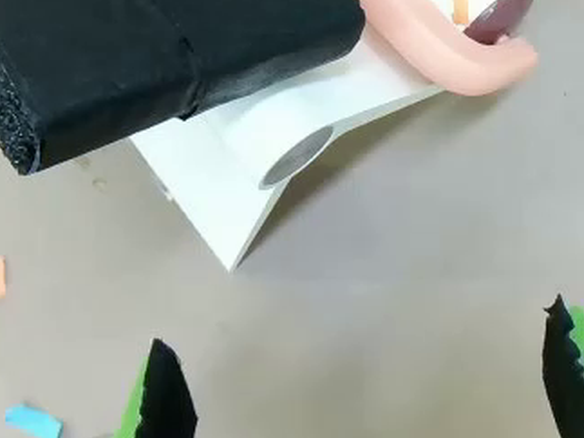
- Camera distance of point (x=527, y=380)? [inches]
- 8.9 in.
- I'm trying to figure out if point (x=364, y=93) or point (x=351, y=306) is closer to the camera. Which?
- Point (x=364, y=93).
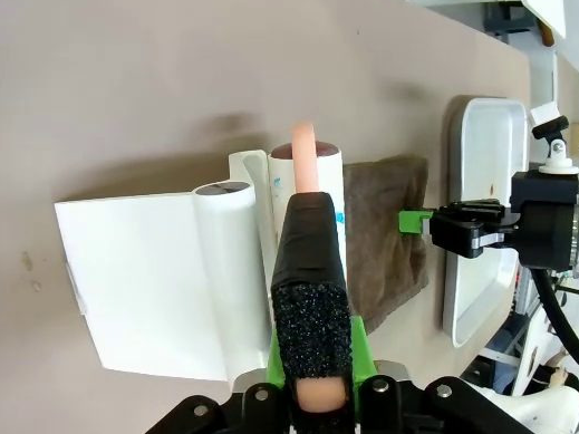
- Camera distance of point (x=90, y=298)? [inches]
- 7.9 in.
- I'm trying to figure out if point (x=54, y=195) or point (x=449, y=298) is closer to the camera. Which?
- Point (x=54, y=195).
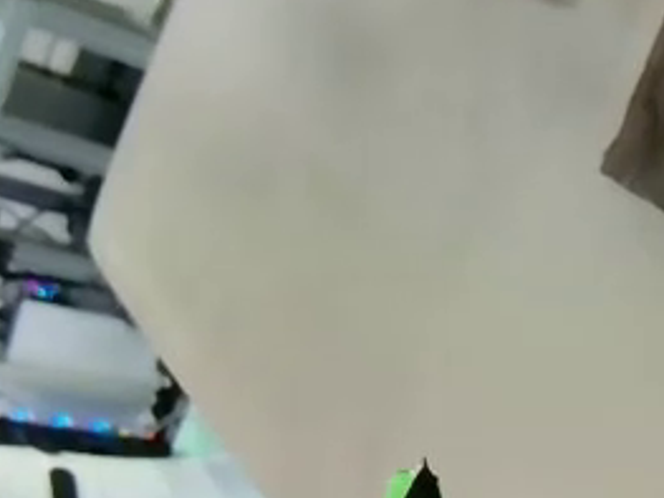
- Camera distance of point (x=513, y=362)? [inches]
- 16.4 in.
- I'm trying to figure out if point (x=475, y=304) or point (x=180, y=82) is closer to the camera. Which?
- Point (x=475, y=304).
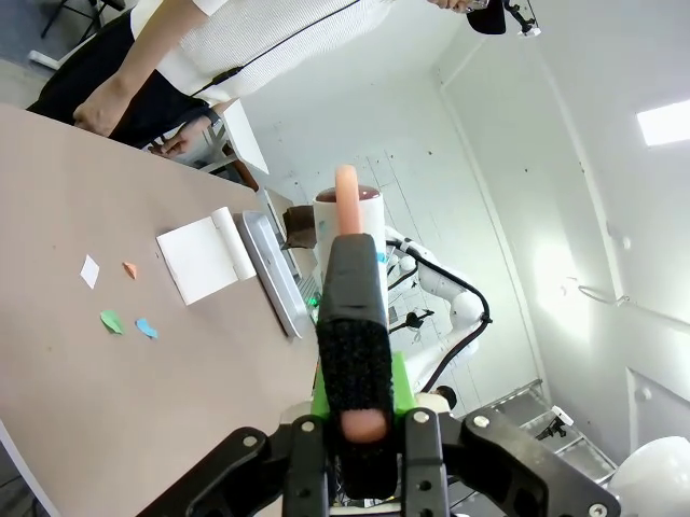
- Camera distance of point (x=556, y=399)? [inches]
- 154.2 in.
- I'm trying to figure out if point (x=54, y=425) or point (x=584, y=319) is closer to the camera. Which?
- Point (x=54, y=425).
